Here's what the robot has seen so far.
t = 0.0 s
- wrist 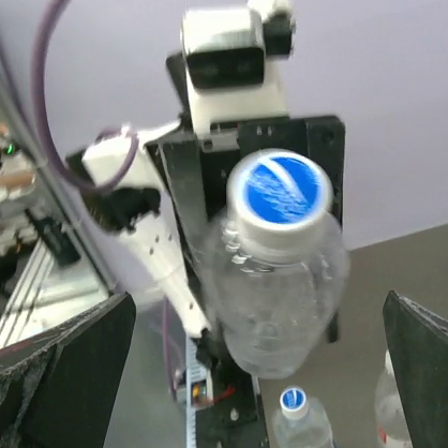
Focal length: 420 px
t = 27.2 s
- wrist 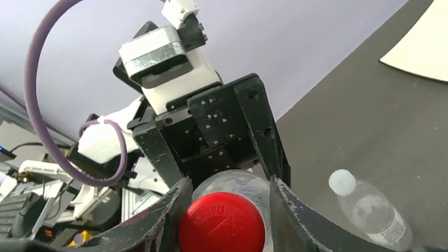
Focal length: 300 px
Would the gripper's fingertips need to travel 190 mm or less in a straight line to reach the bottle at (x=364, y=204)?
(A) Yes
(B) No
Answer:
B
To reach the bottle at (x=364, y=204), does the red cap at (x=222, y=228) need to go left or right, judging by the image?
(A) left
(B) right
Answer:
B
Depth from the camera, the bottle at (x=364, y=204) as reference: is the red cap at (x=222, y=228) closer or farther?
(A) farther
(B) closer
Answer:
B
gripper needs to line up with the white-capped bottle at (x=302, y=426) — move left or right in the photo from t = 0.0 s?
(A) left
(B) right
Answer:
B
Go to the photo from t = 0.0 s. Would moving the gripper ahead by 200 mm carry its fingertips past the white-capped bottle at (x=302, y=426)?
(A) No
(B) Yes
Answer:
B
